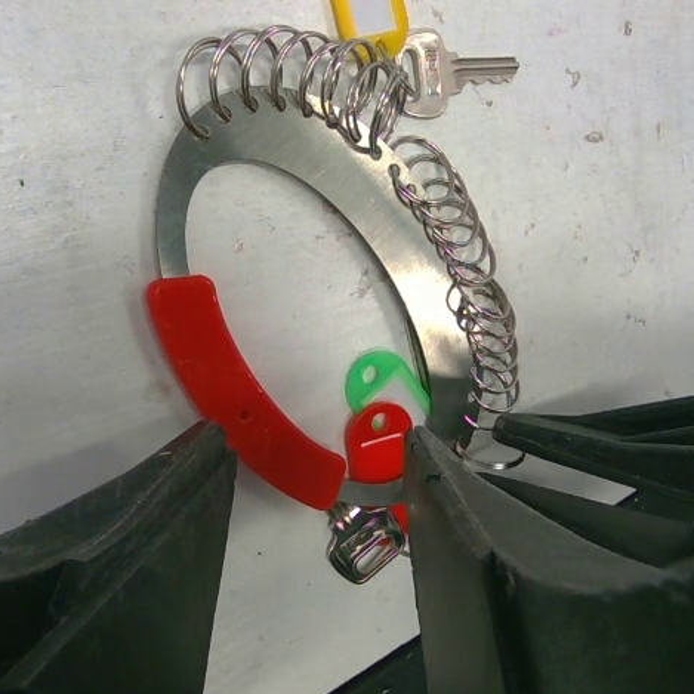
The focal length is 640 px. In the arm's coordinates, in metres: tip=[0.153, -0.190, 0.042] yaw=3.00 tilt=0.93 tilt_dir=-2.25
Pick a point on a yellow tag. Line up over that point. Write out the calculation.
Yellow tag: at (388, 33)
Spot straight below the gripper: (255, 413)
Offset right in the picture ~ 0.042 m
Offset up in the picture ~ 0.106 m
Picture right, in the arm's axes = (cos(yaw), sin(yaw)) = (cos(3.00), sin(3.00)) = (-0.990, 0.141)
Picture up, in the arm's axes = (-sin(yaw), cos(yaw)) = (-0.141, -0.990)
Move = offset right * picture right + offset up * picture up = 0.042 * (-0.990, 0.141) + 0.106 * (-0.141, -0.990) = (-0.057, -0.099) m
Goal = tip + move = (0.153, -0.190) + (-0.057, -0.099) = (0.096, -0.289) m
Length of the move = sqrt((-0.057)**2 + (-0.099)**2) = 0.114 m
Lined up before moving (within 0.02 m)? 0.114 >= 0.02, so no
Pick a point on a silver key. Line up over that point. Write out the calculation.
Silver key: at (446, 73)
Spot straight below the gripper: (255, 413)
Offset right in the picture ~ 0.067 m
Offset up in the picture ~ 0.099 m
Picture right, in the arm's axes = (cos(yaw), sin(yaw)) = (cos(3.00), sin(3.00)) = (-0.990, 0.141)
Picture up, in the arm's axes = (-sin(yaw), cos(yaw)) = (-0.141, -0.990)
Move = offset right * picture right + offset up * picture up = 0.067 * (-0.990, 0.141) + 0.099 * (-0.141, -0.990) = (-0.080, -0.089) m
Goal = tip + move = (0.153, -0.190) + (-0.080, -0.089) = (0.073, -0.279) m
Length of the move = sqrt((-0.080)**2 + (-0.089)**2) = 0.120 m
Lined up before moving (within 0.02 m)? 0.120 >= 0.02, so no
